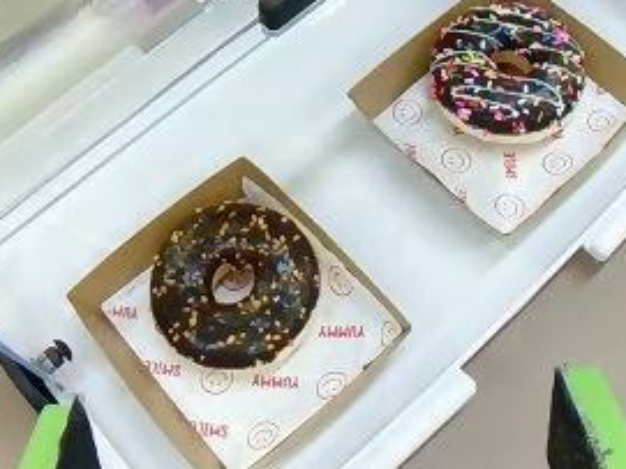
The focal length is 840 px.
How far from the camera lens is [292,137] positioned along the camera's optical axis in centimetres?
50.8

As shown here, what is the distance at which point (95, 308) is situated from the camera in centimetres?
46.1

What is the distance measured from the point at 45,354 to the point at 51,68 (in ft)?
0.525

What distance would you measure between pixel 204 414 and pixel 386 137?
0.189 meters

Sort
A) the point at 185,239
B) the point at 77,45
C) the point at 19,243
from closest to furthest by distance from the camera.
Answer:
the point at 77,45 < the point at 185,239 < the point at 19,243

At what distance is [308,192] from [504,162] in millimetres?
117

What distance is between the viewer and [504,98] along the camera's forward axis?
46.9 centimetres

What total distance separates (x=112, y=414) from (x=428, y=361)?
17.1cm

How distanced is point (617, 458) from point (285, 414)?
34.2 centimetres

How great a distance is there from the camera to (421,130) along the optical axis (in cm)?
49.0

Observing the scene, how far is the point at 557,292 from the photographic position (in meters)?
0.462

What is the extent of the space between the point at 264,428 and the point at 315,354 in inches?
1.91

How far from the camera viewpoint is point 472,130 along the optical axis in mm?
475

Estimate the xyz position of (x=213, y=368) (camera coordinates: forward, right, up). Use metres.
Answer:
(0.436, -0.052, -0.071)

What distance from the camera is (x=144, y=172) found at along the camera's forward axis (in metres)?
0.508

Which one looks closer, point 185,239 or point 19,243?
point 185,239

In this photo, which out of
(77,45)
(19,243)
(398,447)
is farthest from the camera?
(19,243)

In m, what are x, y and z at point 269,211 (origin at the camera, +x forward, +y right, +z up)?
(0.453, -0.024, 0.012)

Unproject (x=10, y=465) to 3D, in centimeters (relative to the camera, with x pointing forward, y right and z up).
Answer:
(44.1, -16.9, -13.3)

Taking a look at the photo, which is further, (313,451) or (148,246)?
(148,246)

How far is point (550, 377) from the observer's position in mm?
440

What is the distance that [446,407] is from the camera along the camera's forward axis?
1.376ft

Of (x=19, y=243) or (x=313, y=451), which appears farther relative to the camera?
(x=19, y=243)
